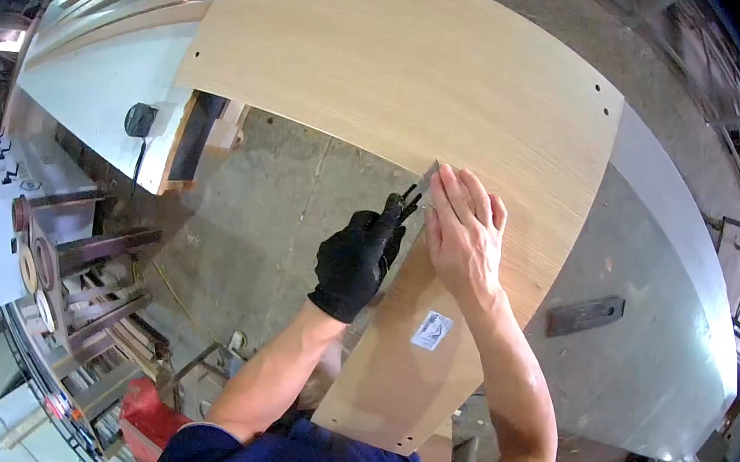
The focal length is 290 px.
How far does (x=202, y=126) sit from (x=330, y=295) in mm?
410

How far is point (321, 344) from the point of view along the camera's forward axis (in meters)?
0.332

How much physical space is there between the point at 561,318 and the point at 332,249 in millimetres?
385

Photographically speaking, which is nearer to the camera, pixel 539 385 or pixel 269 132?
pixel 539 385

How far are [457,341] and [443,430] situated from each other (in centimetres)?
115.1

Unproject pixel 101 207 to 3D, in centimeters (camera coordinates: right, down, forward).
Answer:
(-173.6, -19.4, 126.3)

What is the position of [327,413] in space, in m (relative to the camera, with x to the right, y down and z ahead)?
(-0.075, 0.339, 0.454)

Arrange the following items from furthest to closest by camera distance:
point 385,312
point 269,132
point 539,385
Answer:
1. point 269,132
2. point 385,312
3. point 539,385

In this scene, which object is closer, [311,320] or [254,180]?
[311,320]

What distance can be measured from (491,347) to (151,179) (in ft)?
1.999

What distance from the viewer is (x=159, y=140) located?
0.398m

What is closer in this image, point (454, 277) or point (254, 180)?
point (454, 277)

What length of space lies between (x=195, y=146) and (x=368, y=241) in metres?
0.402

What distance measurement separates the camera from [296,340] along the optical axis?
328mm

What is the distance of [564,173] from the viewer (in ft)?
1.142

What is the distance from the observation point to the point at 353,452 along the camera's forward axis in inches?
15.76

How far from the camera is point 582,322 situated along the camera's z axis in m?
0.382

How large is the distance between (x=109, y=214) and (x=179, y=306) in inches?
30.98

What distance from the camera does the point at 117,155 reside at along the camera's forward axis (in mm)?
416

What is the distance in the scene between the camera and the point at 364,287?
34.1 cm

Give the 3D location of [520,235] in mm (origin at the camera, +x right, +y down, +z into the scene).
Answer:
(211, 4, 365)

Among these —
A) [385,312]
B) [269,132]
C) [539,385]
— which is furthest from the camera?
[269,132]

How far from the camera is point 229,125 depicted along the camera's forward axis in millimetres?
926
